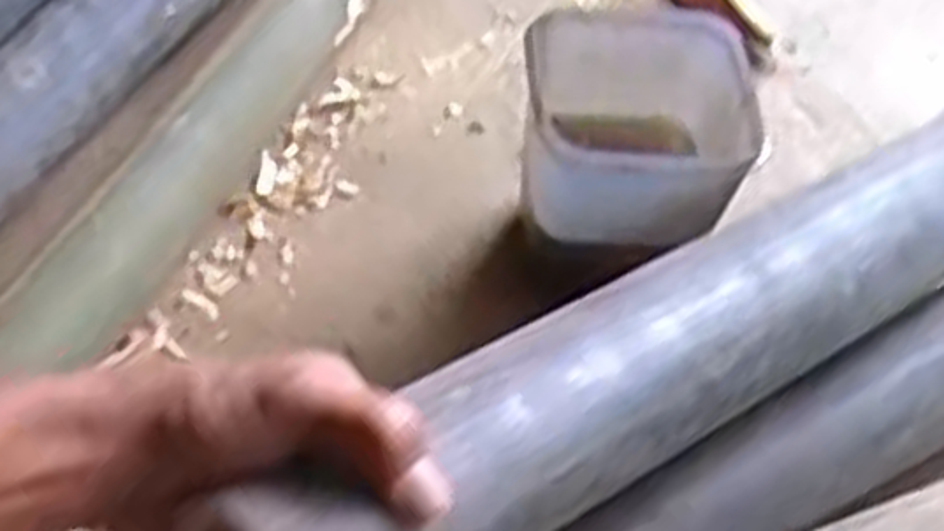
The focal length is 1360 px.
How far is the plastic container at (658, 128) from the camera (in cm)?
70.3
